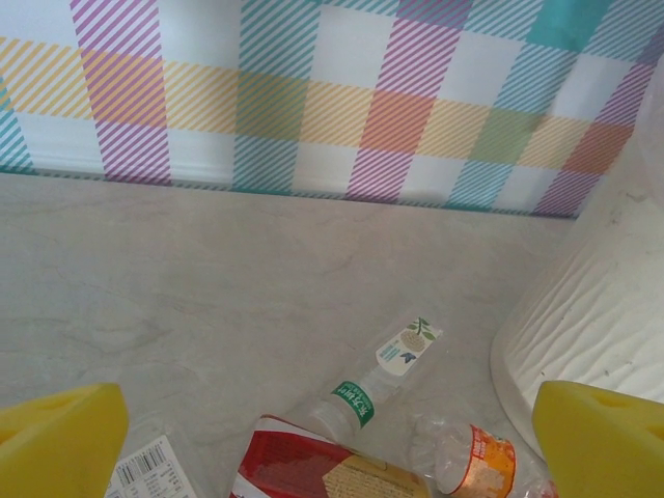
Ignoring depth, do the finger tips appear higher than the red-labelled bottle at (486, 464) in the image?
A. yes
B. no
A
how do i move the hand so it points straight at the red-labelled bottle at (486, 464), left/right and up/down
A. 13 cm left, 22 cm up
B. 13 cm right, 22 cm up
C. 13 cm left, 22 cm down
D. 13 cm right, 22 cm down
D
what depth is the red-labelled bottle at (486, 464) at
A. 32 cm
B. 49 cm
A
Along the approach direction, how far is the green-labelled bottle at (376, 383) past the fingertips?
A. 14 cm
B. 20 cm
B
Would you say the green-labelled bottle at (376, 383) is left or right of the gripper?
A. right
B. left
A
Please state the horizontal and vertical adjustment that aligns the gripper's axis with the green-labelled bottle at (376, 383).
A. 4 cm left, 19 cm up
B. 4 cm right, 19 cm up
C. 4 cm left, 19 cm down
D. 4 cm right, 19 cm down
D
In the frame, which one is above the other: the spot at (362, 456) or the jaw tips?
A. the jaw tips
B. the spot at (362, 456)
A
